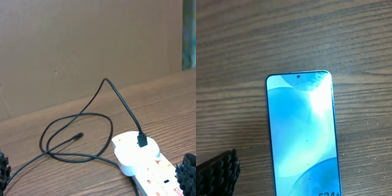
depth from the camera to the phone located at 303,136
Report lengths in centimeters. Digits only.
20.4
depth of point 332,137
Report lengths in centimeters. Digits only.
20.2
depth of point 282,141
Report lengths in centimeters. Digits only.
20.4
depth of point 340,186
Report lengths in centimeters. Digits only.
20.2
